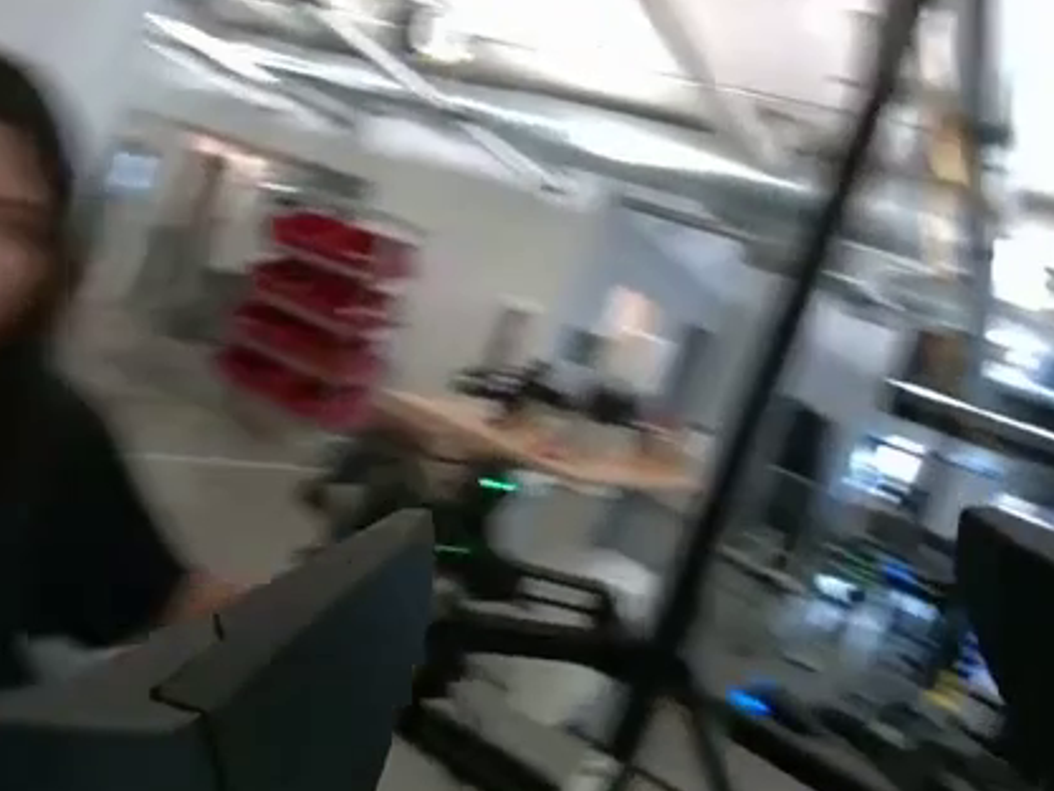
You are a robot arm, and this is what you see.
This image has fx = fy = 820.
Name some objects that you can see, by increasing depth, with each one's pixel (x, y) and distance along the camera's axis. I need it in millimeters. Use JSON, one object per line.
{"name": "wooden workbench", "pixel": [463, 425], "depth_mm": 2388}
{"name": "computer monitor", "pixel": [888, 466], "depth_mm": 4871}

